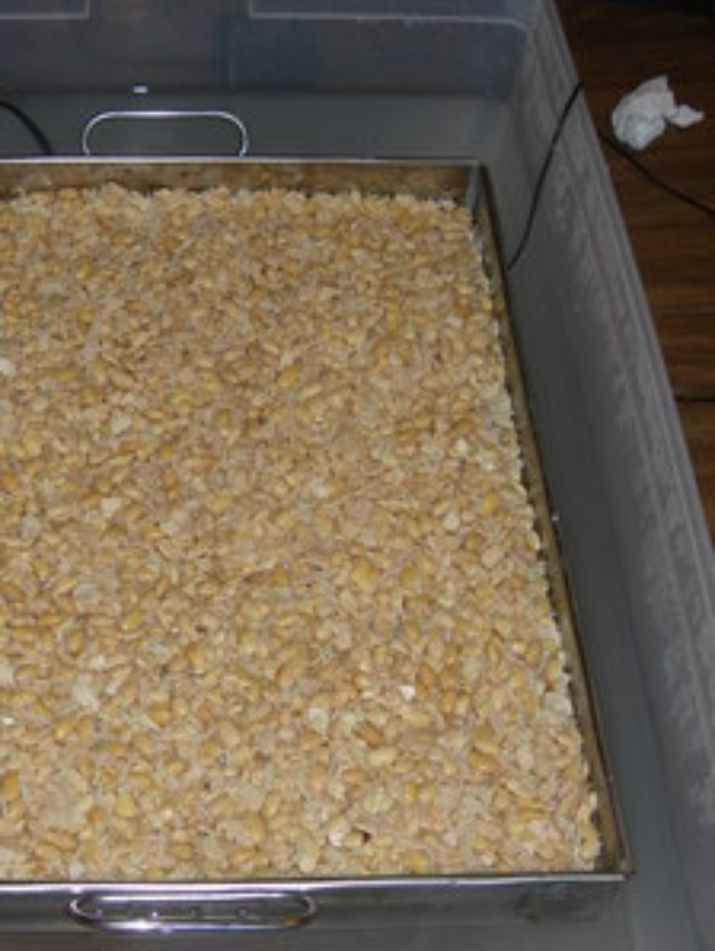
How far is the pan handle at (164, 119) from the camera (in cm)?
93.6
